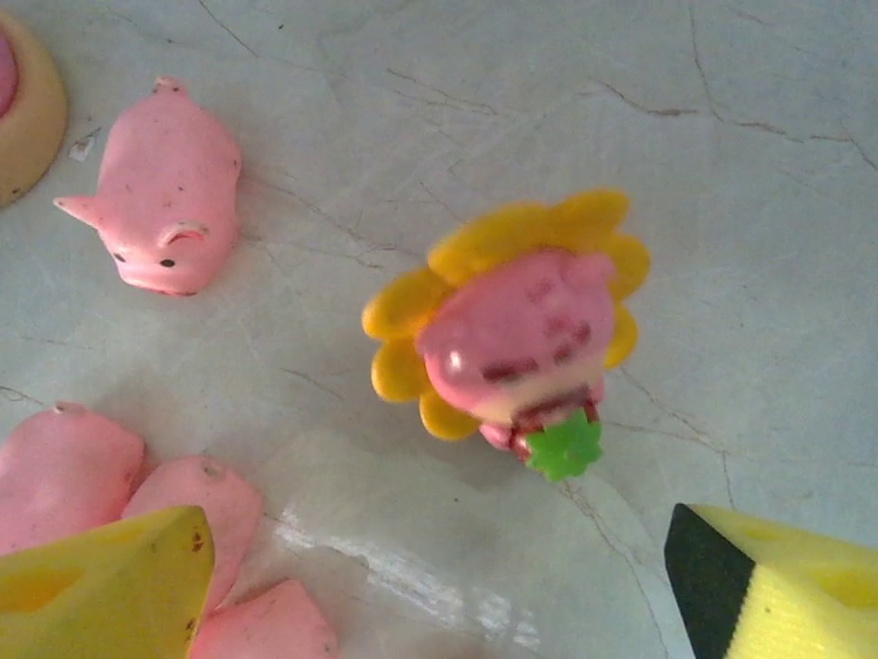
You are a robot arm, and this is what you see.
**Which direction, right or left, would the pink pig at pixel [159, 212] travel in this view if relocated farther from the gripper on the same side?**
left

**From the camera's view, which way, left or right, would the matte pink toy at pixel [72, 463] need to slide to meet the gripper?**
right

